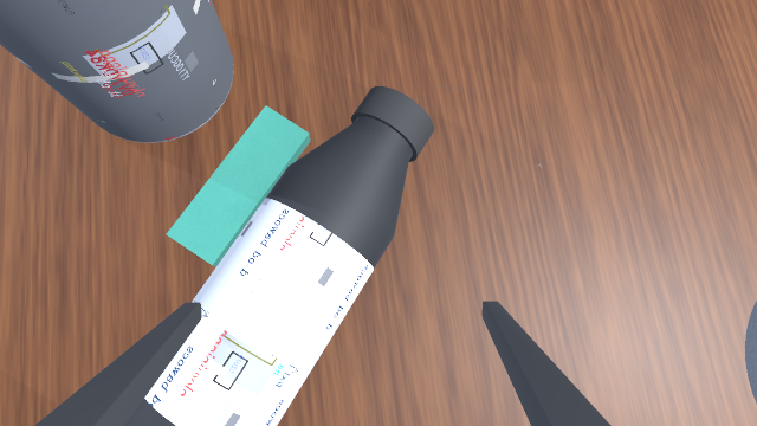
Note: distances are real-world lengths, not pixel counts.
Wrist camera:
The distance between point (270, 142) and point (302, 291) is 7.5 cm.
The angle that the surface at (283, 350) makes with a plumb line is 56°.
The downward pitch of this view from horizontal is 76°.
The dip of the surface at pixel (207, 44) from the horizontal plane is 90°.
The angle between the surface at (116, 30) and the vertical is 0°.
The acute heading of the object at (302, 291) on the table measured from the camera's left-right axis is 58°.
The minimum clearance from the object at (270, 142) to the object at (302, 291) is 0.9 cm.
